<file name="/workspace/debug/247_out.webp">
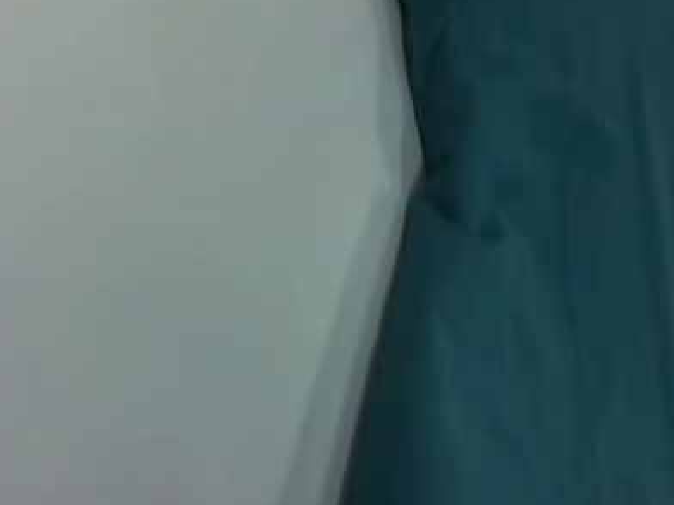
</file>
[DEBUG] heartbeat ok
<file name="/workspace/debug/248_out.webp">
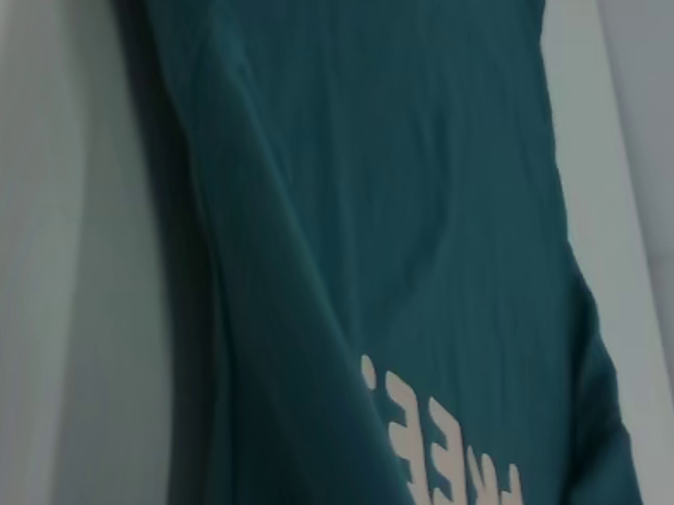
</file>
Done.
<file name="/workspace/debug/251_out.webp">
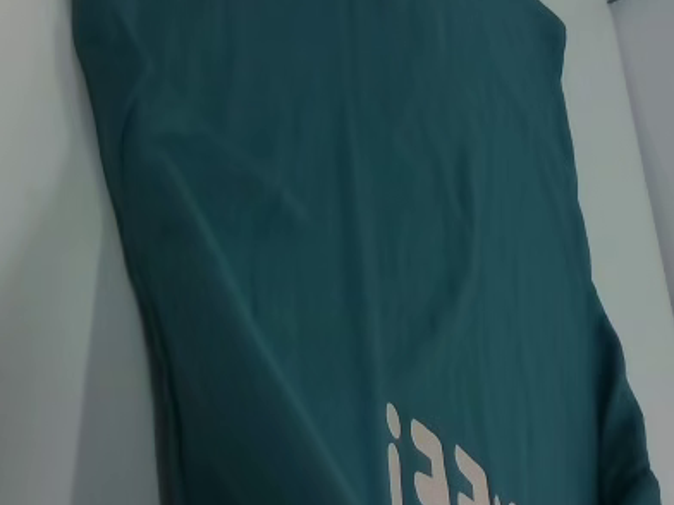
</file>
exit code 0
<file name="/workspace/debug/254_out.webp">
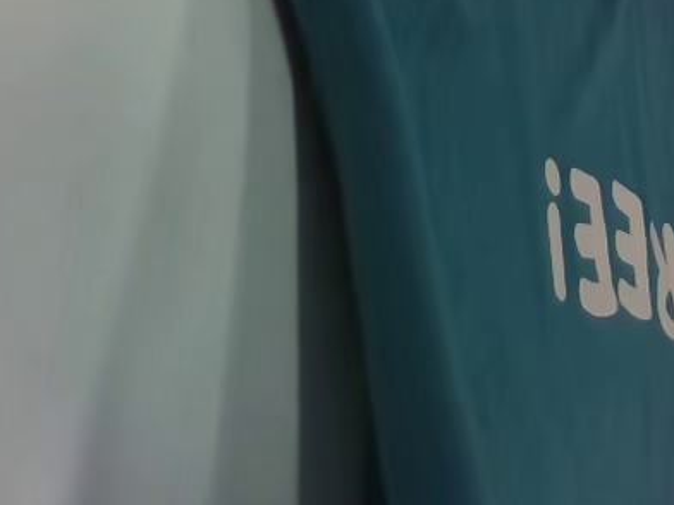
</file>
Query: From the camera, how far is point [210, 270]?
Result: 228mm.
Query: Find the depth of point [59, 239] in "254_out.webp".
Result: 193mm.
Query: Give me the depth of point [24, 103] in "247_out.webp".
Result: 176mm.
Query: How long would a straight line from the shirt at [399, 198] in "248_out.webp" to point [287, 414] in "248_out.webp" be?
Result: 220mm.
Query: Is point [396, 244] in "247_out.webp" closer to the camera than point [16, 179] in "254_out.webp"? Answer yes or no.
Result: No.
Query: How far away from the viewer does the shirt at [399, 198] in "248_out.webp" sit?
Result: 469mm.
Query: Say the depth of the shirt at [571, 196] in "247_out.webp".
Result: 335mm.
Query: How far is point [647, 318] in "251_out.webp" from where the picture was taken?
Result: 889mm.
